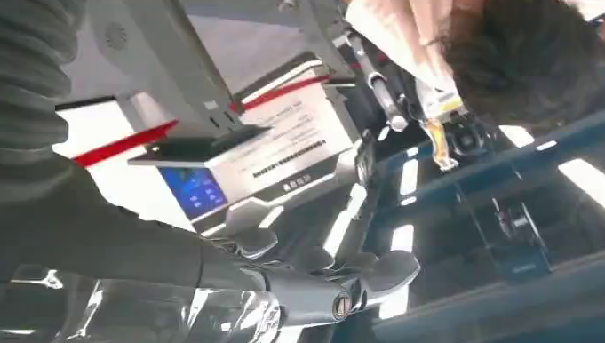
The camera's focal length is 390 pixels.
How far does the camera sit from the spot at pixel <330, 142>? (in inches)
289 in
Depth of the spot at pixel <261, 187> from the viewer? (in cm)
726 cm
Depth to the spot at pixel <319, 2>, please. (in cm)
413 cm
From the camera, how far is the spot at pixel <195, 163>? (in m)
1.17 m
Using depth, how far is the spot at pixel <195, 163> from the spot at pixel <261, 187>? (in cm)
611 cm
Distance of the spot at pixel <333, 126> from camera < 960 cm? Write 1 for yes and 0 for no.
1
